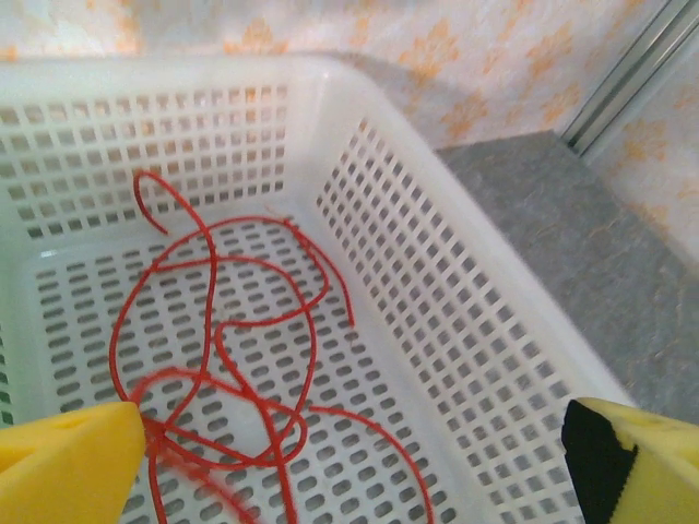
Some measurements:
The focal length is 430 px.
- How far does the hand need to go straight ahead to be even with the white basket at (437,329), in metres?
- About 0.138 m along the axis.
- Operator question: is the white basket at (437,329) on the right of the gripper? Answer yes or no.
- yes
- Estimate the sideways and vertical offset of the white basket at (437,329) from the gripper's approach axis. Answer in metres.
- It's 0.050 m right and 0.070 m down in the gripper's frame.
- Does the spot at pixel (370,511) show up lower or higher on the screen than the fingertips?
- In the photo, the spot at pixel (370,511) appears lower than the fingertips.
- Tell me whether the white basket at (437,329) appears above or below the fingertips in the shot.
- In the shot, the white basket at (437,329) is above the fingertips.
